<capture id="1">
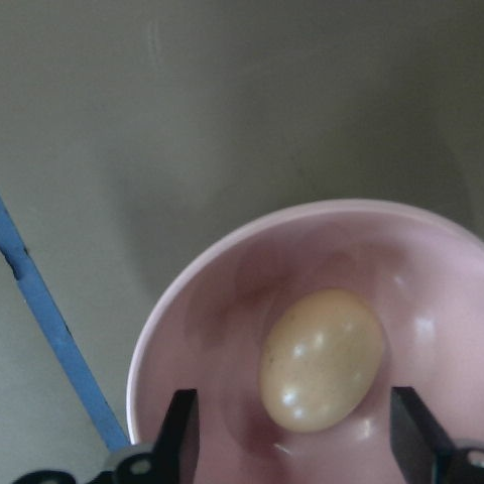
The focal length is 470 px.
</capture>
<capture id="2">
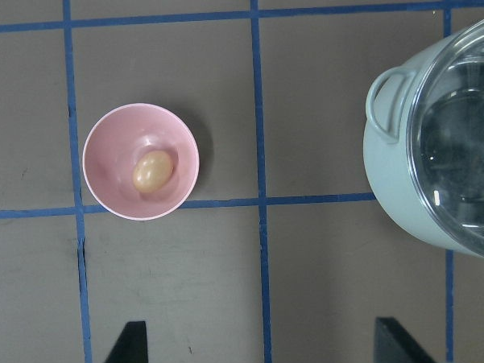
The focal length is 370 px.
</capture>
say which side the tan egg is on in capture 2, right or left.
left
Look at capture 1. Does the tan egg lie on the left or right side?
right
